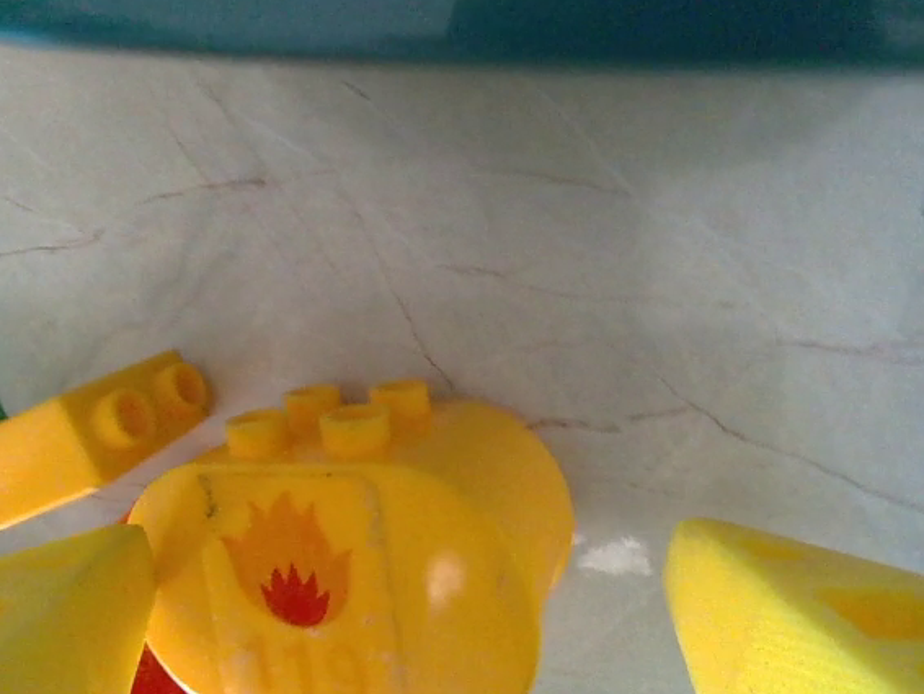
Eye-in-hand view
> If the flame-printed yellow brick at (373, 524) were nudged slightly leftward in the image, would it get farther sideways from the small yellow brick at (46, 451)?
No.
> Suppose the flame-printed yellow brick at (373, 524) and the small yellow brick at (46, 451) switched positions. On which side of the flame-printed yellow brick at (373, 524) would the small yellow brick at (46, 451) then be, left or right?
Right.
